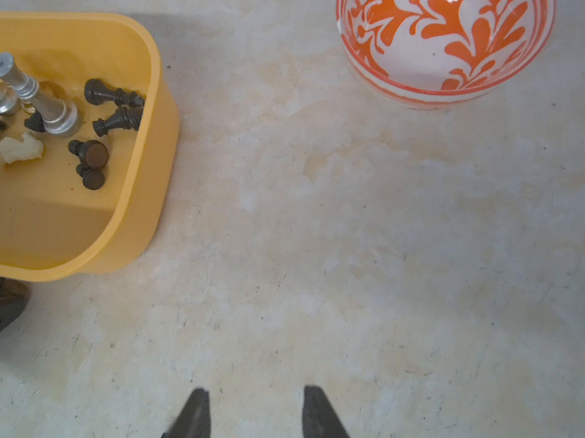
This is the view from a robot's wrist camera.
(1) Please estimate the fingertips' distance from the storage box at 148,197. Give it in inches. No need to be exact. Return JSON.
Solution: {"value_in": 6}
